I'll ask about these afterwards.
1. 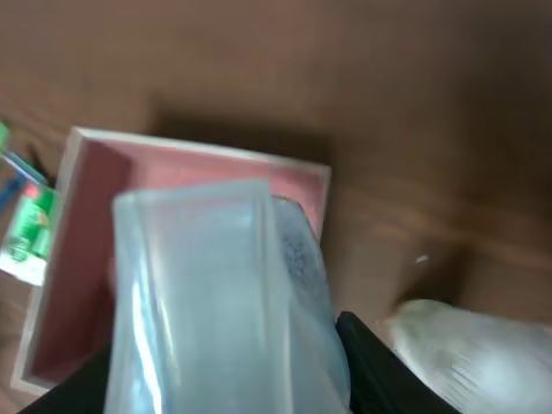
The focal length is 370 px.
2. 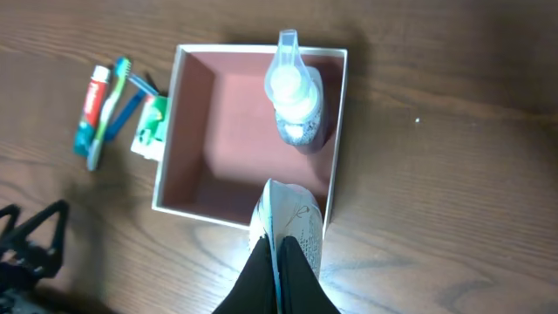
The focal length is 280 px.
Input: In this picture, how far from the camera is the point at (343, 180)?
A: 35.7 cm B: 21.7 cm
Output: A
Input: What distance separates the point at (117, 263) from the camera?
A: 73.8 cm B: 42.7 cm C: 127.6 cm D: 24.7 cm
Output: B
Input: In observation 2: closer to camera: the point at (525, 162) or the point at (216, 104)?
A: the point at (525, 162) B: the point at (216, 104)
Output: A
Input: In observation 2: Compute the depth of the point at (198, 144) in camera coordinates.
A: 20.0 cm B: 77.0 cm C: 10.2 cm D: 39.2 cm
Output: D
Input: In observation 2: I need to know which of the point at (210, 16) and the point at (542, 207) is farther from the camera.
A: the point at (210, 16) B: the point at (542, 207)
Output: A
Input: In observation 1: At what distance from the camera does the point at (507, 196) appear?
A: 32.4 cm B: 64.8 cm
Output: A
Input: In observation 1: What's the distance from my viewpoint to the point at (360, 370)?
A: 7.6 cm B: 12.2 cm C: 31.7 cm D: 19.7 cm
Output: A
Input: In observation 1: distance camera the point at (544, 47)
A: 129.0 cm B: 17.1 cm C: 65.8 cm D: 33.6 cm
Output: D
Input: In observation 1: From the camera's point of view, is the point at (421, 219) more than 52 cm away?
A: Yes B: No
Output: B
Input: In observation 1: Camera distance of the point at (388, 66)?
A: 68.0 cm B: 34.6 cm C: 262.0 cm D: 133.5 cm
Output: B
